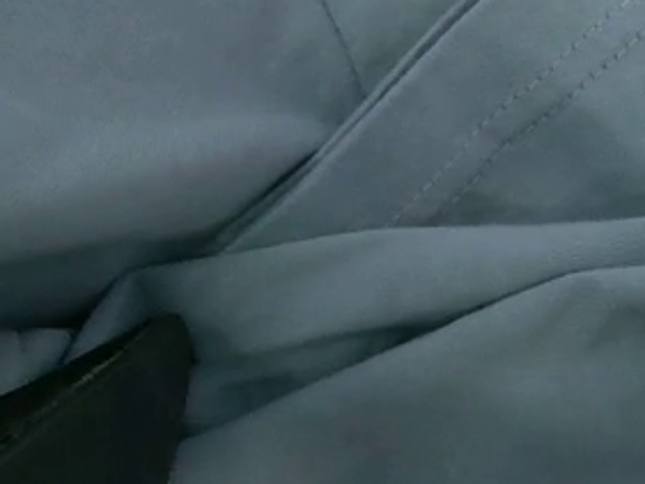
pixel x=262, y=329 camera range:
162 millimeters
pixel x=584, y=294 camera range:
154 millimeters
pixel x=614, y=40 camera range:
160 millimeters
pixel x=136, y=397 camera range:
129 millimeters
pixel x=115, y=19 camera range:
167 millimeters
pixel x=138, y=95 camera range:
164 millimeters
